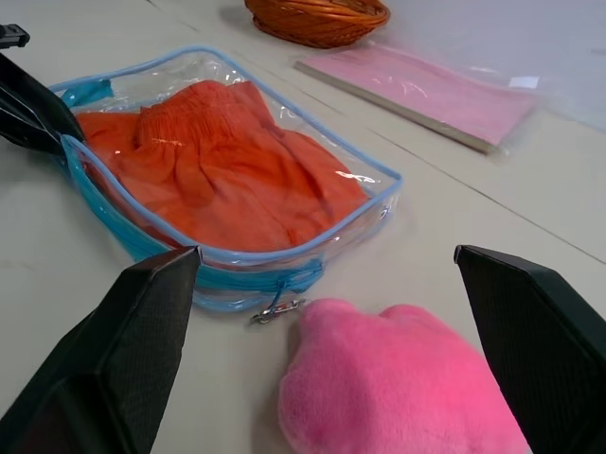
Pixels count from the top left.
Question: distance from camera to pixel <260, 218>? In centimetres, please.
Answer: 23.1cm from the camera.

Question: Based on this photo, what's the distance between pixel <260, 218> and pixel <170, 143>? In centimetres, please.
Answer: approx 9.5cm

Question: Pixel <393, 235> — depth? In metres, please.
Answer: I'd estimate 0.272m.

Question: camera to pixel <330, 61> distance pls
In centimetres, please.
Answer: About 54.1cm from the camera.

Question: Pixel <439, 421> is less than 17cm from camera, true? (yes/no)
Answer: Yes

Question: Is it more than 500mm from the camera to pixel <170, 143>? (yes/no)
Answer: No

